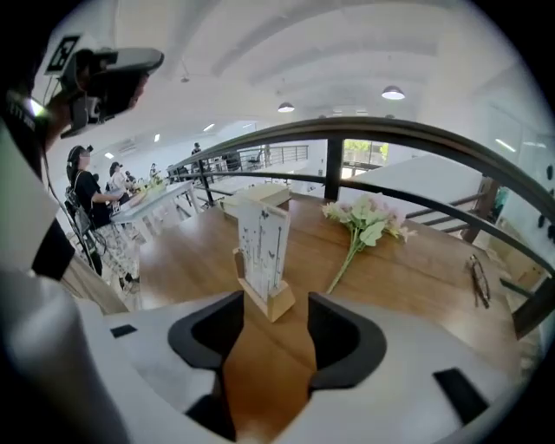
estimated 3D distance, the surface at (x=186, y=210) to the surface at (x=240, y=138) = 233.3 cm
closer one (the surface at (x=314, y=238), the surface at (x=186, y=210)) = the surface at (x=314, y=238)
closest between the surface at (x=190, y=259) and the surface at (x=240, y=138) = the surface at (x=190, y=259)
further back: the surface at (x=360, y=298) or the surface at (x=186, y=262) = the surface at (x=186, y=262)
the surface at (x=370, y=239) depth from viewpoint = 21.4 cm
